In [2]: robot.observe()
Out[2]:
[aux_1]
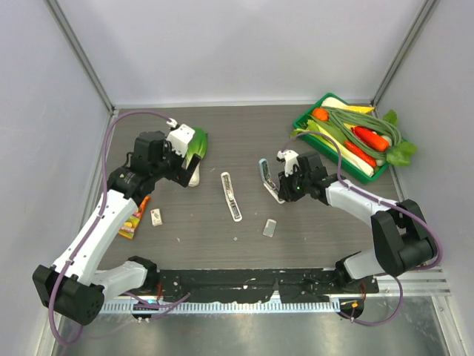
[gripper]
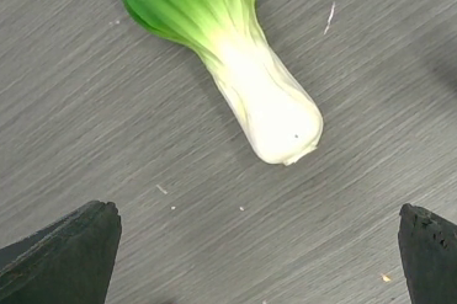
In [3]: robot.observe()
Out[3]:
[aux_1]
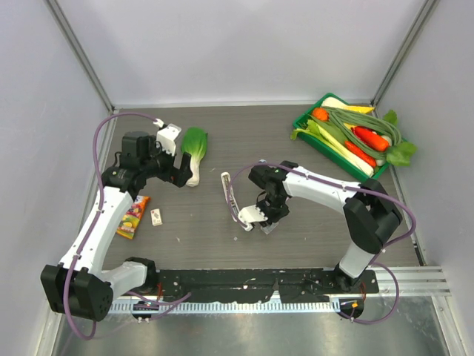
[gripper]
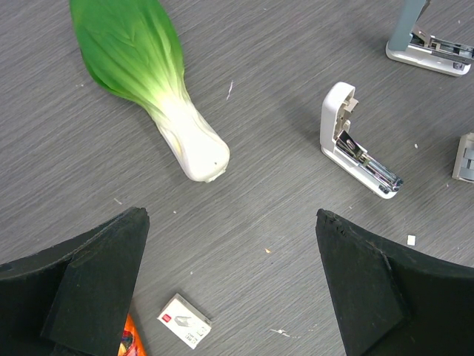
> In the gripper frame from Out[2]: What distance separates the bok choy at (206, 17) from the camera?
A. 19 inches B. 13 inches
B
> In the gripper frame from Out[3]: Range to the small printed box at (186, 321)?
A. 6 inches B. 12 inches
B
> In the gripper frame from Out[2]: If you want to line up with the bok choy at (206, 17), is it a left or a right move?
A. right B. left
B
